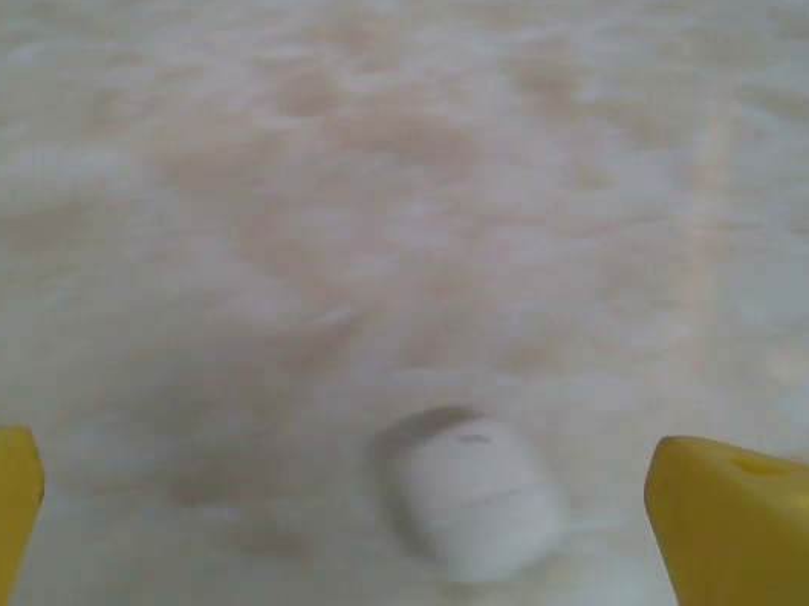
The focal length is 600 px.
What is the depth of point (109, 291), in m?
0.26
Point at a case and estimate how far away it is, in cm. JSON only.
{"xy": [480, 496], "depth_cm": 18.7}
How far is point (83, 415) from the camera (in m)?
0.22
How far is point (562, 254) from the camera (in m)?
0.27
